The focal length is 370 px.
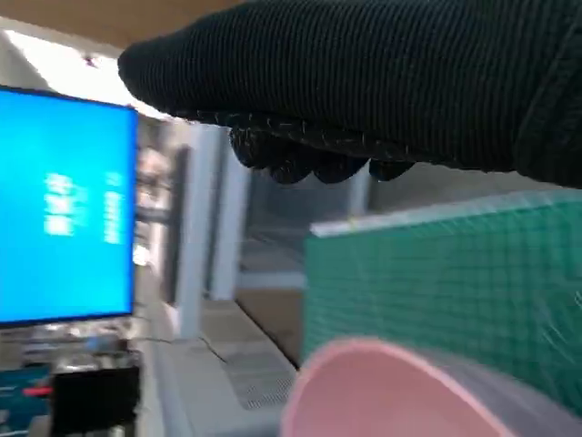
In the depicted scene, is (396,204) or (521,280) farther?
(396,204)

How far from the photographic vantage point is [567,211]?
181 mm

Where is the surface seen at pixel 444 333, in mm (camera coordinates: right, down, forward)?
(100, 76, 237)

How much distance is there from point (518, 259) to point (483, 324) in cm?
4.4

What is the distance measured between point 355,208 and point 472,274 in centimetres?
69.6

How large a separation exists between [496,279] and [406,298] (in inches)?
2.88

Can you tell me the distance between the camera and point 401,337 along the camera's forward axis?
268 mm

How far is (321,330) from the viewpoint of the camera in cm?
36.2

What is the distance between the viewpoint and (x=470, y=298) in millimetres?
221

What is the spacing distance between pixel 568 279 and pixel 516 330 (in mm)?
39

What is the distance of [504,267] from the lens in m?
0.203

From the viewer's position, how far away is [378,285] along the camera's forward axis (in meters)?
0.296

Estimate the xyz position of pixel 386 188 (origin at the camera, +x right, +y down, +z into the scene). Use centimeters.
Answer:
(24.9, -7.6, 95.0)

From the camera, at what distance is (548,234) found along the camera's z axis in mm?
185

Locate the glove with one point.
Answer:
[382,74]

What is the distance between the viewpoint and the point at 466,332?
0.734 feet

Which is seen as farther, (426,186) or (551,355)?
(426,186)

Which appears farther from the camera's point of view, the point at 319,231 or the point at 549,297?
the point at 319,231
